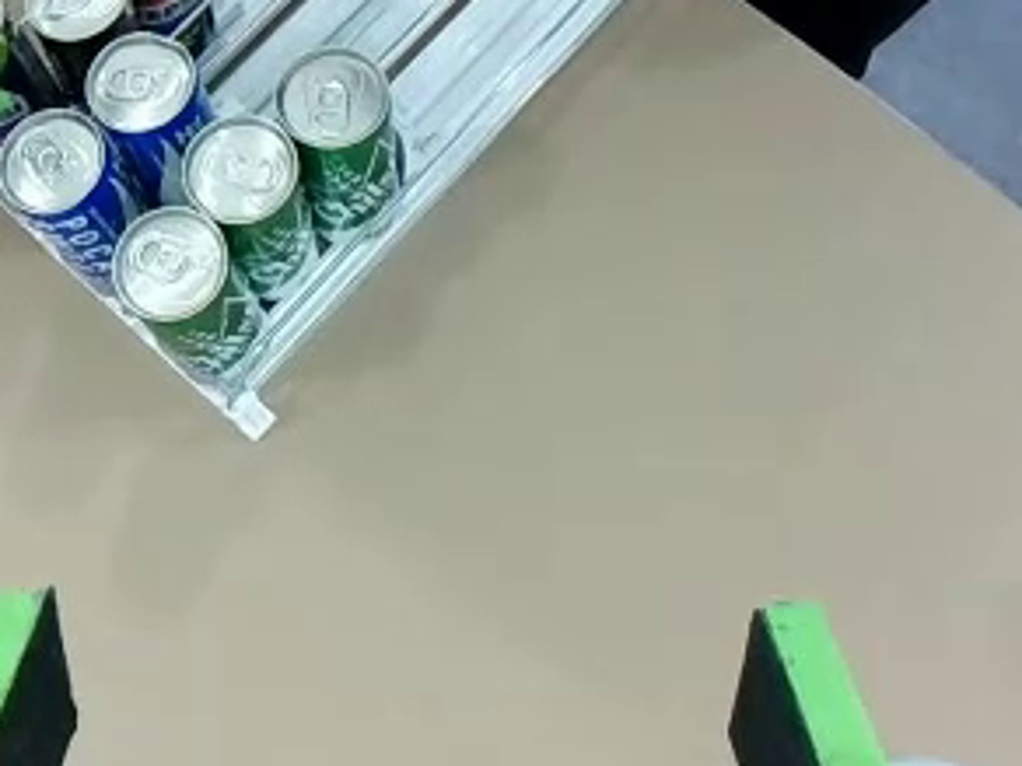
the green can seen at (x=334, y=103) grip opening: 0.044 metres
